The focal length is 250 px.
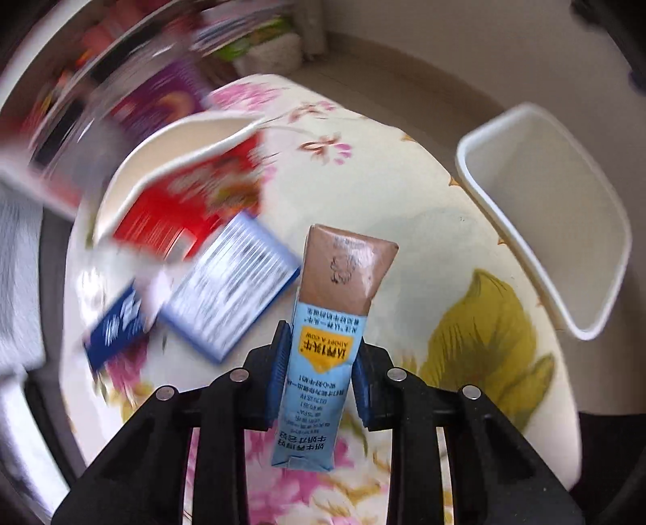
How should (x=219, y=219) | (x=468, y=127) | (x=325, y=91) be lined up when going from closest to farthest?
(x=219, y=219), (x=468, y=127), (x=325, y=91)

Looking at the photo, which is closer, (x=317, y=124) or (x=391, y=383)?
(x=391, y=383)

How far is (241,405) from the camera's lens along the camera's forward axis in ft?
0.214

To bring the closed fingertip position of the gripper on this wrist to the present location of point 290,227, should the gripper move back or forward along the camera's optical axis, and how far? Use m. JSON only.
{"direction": "forward", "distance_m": 0.055}

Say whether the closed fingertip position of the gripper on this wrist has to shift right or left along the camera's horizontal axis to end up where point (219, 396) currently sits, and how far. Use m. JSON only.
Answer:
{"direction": "left", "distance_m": 0.029}

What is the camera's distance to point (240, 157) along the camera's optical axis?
0.135 m

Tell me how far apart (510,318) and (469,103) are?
2.052 feet

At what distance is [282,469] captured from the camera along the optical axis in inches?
5.36

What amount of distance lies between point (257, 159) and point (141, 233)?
0.343 ft

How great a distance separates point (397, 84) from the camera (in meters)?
0.555

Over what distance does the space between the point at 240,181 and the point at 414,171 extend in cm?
13.4

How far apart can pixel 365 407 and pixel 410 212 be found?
14.2 centimetres

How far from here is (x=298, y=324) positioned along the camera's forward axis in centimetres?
9.3

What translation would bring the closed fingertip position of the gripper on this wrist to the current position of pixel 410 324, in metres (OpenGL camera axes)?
(0.060, -0.002, -0.020)

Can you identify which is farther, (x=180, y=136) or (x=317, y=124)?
(x=317, y=124)

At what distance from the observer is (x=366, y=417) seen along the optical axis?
6.6 cm

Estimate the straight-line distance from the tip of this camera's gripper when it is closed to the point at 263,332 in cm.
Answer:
5.4

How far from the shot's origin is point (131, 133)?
166mm

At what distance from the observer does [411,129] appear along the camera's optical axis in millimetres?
500

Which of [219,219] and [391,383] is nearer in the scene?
[391,383]

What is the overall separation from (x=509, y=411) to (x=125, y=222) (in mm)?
305

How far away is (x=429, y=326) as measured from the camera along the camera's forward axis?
0.147m

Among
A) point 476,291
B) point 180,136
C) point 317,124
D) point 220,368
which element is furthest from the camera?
point 317,124

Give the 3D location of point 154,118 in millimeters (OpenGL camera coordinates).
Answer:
(-156, 142, -167)

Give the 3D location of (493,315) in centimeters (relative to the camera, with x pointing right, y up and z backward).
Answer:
(12.1, -3.3, -13.8)

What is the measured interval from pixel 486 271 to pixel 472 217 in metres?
0.042

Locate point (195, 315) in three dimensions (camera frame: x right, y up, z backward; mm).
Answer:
(-80, -31, -146)
